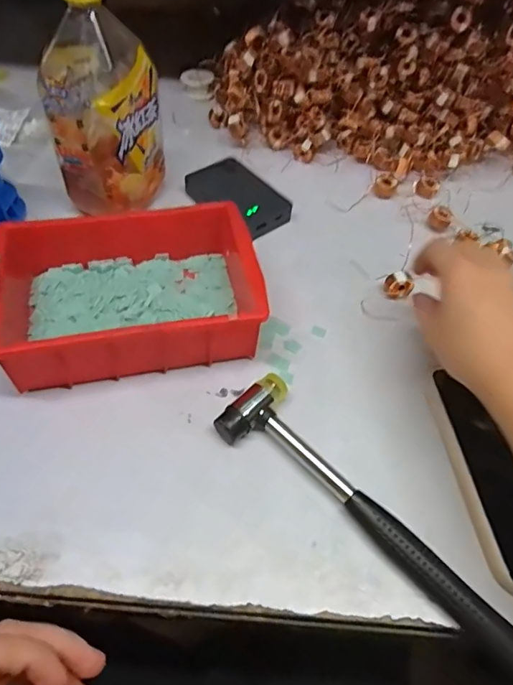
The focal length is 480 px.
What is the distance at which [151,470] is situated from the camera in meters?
0.346

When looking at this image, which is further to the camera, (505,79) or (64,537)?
(505,79)

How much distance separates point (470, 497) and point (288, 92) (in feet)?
1.499

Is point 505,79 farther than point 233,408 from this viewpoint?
Yes

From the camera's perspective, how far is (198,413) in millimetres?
366

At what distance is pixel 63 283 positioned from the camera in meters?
0.412

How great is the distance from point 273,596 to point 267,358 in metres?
0.177

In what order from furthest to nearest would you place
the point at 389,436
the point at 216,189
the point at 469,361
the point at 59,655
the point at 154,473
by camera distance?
the point at 216,189
the point at 389,436
the point at 154,473
the point at 469,361
the point at 59,655

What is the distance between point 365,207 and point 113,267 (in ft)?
0.912

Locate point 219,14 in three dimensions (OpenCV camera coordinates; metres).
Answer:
(-0.059, -0.519, 0.744)

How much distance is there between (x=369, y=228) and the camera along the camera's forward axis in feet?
1.647

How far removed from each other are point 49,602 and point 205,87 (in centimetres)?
58.5

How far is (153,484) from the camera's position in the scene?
342 mm

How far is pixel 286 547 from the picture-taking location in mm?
318

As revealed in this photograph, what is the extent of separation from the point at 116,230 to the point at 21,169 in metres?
0.207

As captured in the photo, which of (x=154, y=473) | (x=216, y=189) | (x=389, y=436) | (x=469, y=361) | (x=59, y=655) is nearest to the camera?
(x=59, y=655)

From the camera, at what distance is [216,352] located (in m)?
0.383

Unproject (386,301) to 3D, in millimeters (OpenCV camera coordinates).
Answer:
(120, -38, 442)

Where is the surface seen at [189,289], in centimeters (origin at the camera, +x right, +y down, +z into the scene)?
(-6.1, -4.8, 43.2)

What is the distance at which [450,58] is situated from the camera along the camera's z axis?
549 mm

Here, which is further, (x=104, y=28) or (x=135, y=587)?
(x=104, y=28)

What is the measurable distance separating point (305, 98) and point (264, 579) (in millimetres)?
489

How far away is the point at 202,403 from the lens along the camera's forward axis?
371 millimetres
